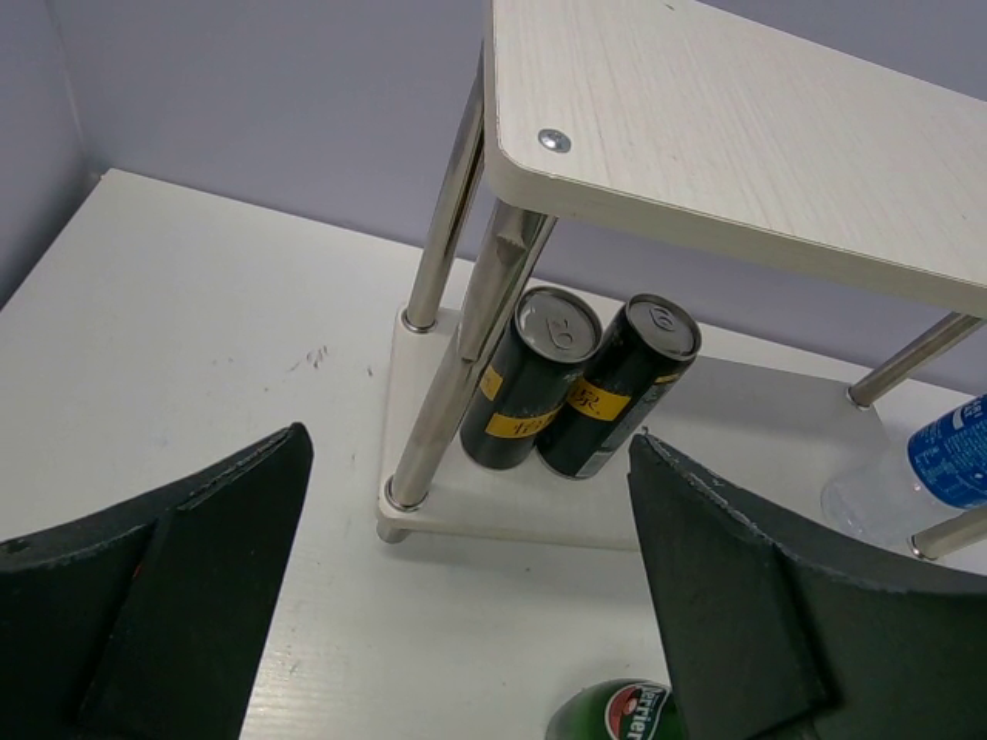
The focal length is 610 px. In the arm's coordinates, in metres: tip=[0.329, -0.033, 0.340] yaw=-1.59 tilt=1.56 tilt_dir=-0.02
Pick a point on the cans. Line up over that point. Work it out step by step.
Cans: at (571, 387)
Where the gripper would land: (335, 698)
Error right in the image ≈ 0.098 m
Error up in the image ≈ 0.145 m
Image right, in the arm's axes = (cos(yaw), sin(yaw)) = (cos(-1.59), sin(-1.59)) = (-0.019, -1.000)
Image up, in the arm's axes = (-sin(yaw), cos(yaw)) = (1.000, -0.019)
Move = error right * image right + error up * image up = 0.098 * (-0.019, -1.000) + 0.145 * (1.000, -0.019) = (0.143, -0.101) m
New position = tip + move = (0.329, -0.033) + (0.143, -0.101) = (0.472, -0.134) m
Distance to move = sqrt(0.143^2 + (-0.101)^2) = 0.175 m
Already lined up (within 0.02 m)? 0.175 >= 0.02, so no
